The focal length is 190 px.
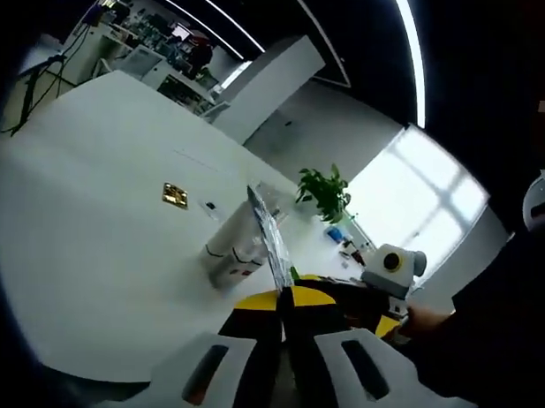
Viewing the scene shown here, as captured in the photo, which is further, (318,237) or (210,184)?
(318,237)

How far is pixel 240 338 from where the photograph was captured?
59mm

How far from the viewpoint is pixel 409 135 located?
2191 millimetres

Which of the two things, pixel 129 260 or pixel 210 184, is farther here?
pixel 210 184

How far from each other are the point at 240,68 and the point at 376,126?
4.614 metres

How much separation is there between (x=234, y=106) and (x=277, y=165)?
4.366 feet

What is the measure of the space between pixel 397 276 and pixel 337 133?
3141mm

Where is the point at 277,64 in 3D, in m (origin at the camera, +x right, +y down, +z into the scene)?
(0.060, -2.222, 2.384)

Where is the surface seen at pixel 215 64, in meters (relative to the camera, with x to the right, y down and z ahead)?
(-1.838, -4.291, 4.411)

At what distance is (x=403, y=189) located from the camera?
2.112 m

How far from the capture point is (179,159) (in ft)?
1.667

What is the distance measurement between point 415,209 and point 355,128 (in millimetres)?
1647

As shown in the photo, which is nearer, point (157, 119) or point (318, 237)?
point (157, 119)

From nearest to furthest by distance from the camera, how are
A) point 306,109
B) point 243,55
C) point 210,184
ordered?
point 210,184 → point 306,109 → point 243,55

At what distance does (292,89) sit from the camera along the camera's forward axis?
111.24 inches

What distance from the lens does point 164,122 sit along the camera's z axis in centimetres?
59.6

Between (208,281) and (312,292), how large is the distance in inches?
9.93

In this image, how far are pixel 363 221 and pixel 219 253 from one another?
96.75 inches

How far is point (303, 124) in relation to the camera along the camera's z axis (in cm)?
332.6

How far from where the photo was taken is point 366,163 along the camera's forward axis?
250.2 cm

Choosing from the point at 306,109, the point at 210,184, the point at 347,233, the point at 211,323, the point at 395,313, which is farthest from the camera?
the point at 306,109

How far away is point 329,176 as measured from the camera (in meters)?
2.781

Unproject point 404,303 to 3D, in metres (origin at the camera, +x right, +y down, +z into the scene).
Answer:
(0.174, 0.134, 0.175)
